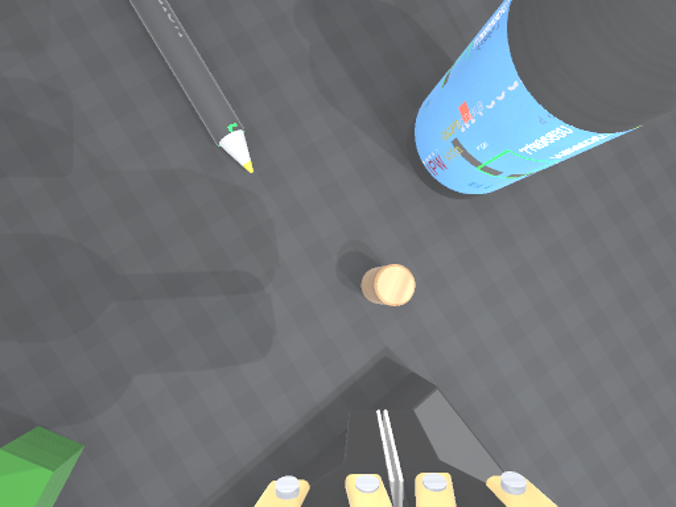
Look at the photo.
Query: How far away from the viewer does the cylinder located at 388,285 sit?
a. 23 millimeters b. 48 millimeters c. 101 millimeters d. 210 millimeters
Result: d. 210 millimeters
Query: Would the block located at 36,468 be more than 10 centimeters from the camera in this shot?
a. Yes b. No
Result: a. Yes
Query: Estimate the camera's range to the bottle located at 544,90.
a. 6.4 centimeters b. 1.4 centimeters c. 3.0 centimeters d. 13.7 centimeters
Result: d. 13.7 centimeters
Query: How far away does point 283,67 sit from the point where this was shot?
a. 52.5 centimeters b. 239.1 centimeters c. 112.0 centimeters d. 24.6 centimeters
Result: d. 24.6 centimeters
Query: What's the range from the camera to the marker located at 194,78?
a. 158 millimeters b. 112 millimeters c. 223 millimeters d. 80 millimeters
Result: c. 223 millimeters
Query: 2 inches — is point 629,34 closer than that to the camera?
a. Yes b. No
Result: b. No
